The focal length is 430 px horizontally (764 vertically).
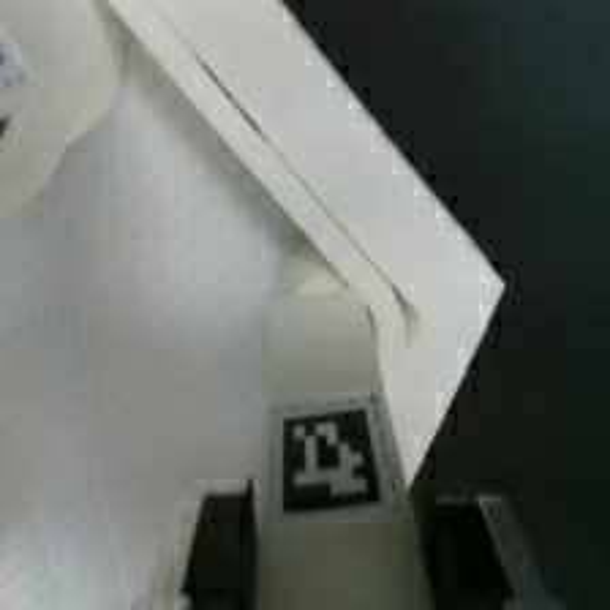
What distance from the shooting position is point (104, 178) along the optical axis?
0.161m

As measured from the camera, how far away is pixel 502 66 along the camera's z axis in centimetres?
15.8

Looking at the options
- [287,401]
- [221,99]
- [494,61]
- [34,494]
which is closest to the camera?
[287,401]

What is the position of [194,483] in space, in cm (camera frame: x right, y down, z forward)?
(-5.1, 4.6, 19.0)

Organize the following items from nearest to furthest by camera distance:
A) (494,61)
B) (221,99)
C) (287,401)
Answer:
1. (287,401)
2. (221,99)
3. (494,61)

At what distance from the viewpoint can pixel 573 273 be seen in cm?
17.6

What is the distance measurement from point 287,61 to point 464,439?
12.2 centimetres

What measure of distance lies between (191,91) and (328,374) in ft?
0.215

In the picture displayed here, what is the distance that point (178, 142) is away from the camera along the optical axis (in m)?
0.159

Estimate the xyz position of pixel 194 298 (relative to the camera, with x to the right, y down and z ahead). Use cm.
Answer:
(-4.6, 0.0, 17.2)

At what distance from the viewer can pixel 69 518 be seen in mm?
193

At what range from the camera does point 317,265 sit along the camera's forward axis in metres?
0.151

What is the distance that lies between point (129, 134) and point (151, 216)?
0.060 ft

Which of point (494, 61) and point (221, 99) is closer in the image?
point (221, 99)

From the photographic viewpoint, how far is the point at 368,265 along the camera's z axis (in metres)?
0.145

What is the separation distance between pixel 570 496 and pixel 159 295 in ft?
0.621

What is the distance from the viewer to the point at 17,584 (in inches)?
7.84

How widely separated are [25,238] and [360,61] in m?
0.133

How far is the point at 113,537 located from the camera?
0.641 ft

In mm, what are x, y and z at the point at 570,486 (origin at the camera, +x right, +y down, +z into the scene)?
(119, 48, 197)

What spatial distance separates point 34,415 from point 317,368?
140mm

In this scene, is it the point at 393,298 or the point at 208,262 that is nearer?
the point at 393,298
